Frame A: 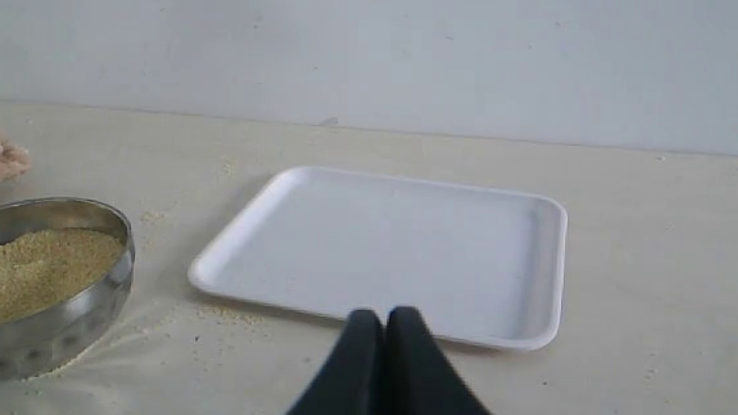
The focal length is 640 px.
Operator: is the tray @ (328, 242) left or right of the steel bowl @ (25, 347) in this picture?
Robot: Right.
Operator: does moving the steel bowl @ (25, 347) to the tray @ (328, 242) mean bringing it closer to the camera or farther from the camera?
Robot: Farther.
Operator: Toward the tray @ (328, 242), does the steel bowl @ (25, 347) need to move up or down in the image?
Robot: Up.
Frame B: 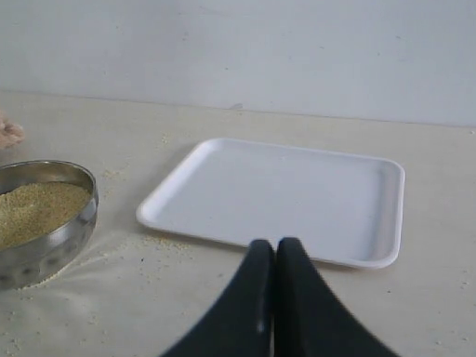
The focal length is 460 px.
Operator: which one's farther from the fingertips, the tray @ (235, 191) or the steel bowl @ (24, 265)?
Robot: The tray.
